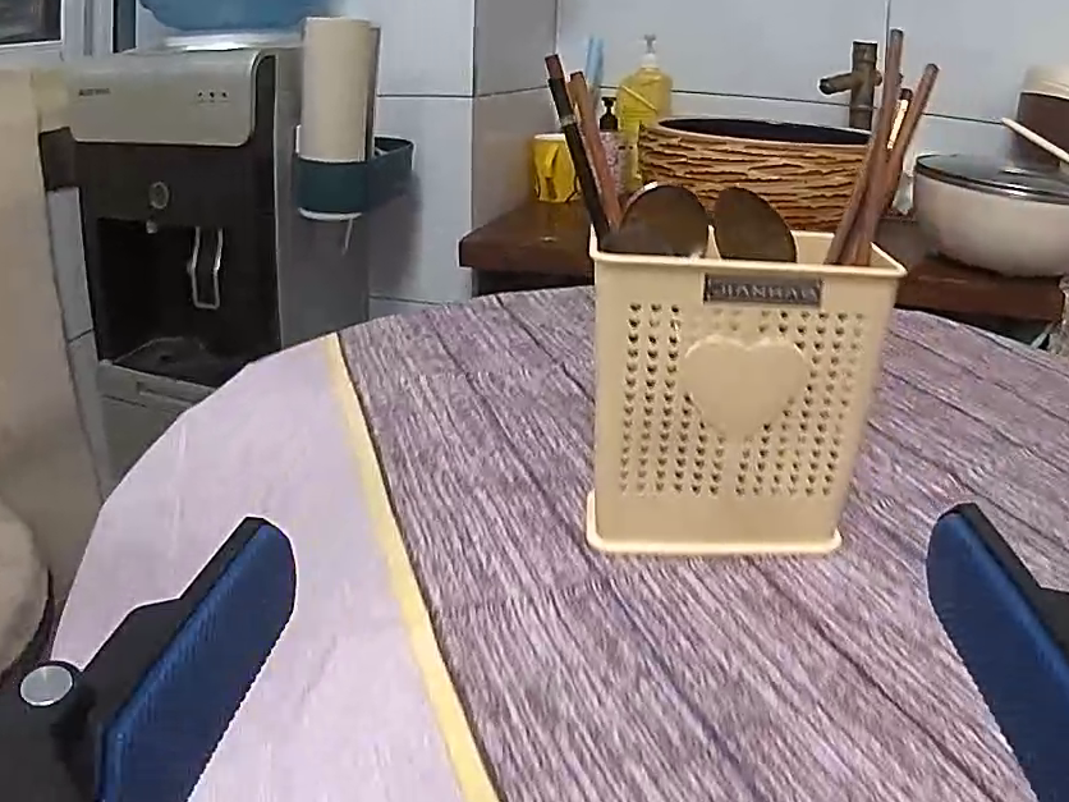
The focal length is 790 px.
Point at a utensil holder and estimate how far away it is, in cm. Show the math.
Pixel: (744, 388)
Opposite edges: (596, 390), (872, 395)
Size in the image = sqrt((872 - 596)**2 + (395 - 390)**2) = 276 px
True size ~ 13.1 cm
Depth = focal length * true size / size in the image = 790 * 13.1 / 276 = 37.5 cm
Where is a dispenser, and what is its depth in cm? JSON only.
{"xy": [173, 200], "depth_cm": 83.2}
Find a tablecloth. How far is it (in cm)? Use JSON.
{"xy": [734, 775], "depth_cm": 24.5}
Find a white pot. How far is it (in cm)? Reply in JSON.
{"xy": [1014, 207], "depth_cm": 86.3}
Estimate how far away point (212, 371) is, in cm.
92.3
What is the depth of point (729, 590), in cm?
35.5
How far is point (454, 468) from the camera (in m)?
0.451
